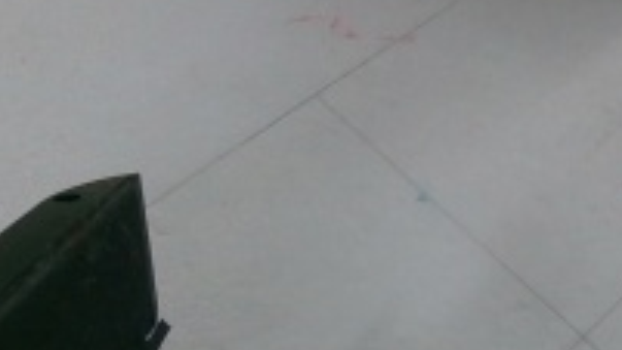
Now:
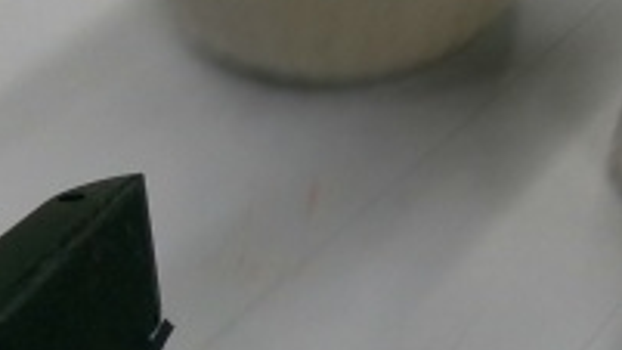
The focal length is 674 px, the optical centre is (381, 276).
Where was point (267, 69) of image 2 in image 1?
out of view
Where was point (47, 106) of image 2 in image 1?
out of view
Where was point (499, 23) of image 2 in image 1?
out of view
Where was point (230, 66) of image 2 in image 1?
out of view
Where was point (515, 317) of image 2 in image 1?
out of view
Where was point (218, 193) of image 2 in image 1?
out of view
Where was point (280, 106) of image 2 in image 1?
out of view
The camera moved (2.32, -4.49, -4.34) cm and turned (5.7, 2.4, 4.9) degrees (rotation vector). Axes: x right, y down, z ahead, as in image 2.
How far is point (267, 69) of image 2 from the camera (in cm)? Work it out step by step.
Same point in image 1: out of view, so can't triangulate
Depth by eye: about 27.7 cm
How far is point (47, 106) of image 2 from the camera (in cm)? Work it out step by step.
Same point in image 1: out of view, so can't triangulate
Depth by eye: about 28.2 cm
